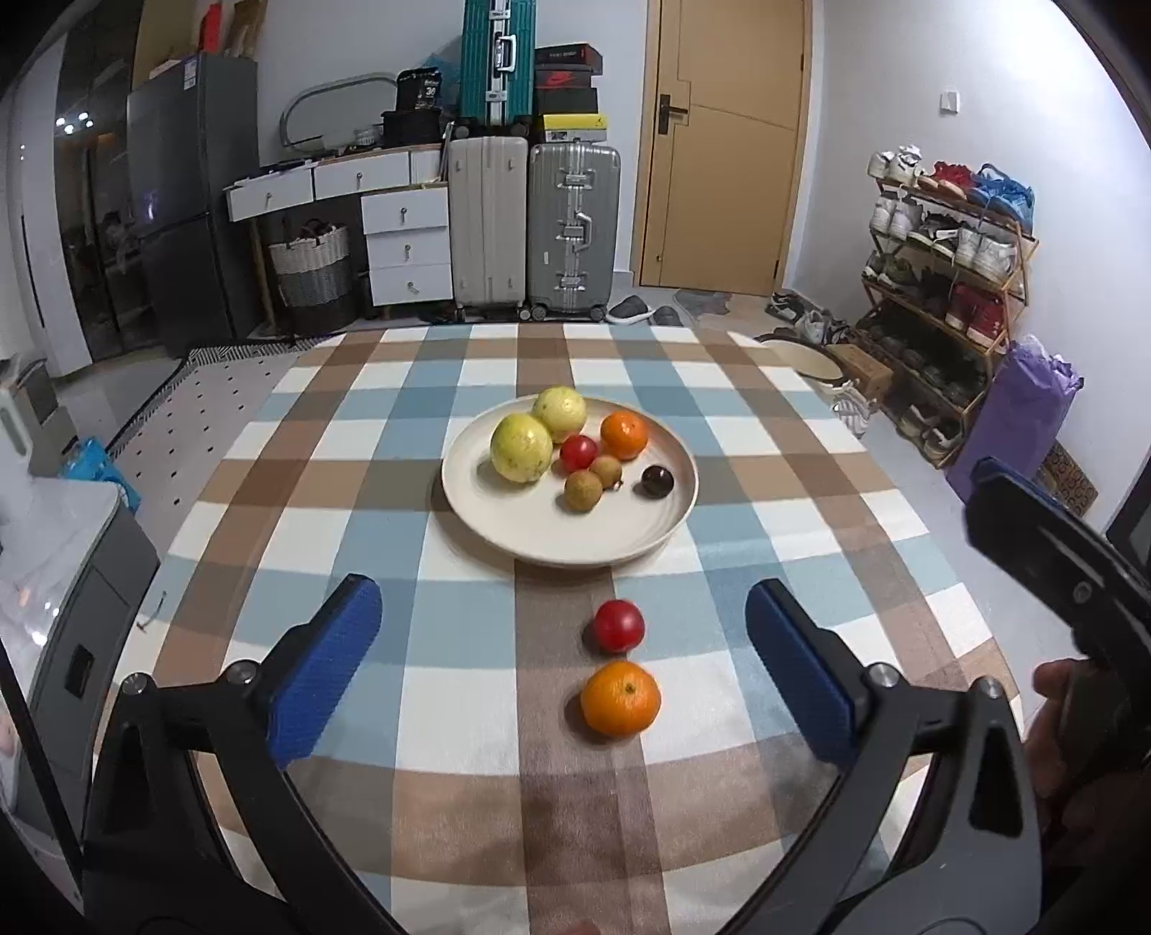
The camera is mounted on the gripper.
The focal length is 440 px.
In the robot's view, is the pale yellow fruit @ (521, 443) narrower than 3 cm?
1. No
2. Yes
1.

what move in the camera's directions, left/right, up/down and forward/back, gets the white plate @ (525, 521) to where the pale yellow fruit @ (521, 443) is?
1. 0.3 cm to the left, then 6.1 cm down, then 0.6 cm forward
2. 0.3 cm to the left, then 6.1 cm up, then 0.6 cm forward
2.

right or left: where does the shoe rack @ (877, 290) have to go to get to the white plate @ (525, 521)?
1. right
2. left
2.

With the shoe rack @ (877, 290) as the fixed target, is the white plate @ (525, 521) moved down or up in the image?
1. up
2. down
1.

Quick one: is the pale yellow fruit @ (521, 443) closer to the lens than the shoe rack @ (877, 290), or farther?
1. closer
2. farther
1.

